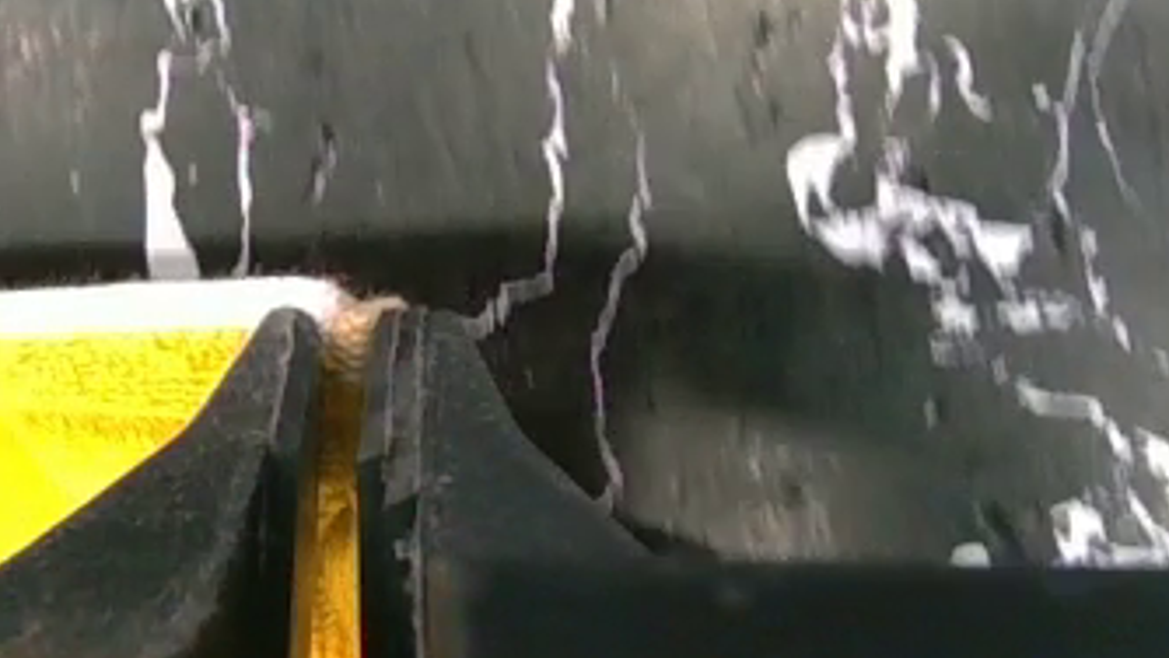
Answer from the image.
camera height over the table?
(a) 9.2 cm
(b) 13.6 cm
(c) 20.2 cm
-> c
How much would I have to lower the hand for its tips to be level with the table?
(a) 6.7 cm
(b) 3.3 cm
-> a
